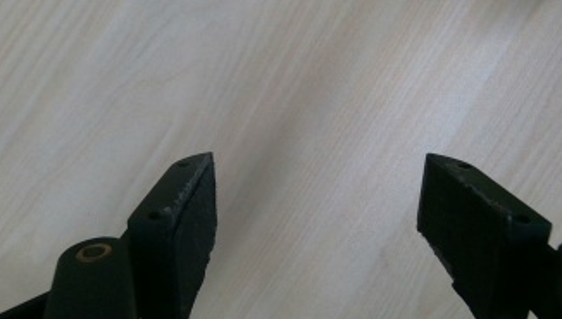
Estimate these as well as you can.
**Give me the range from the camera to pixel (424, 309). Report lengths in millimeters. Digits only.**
193

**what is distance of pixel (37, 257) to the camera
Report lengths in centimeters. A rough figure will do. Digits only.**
18

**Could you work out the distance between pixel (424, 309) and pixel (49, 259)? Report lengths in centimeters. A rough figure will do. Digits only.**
19

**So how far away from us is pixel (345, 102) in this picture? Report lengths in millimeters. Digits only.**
187

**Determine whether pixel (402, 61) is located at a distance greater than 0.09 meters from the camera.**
Yes

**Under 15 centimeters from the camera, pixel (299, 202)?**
No

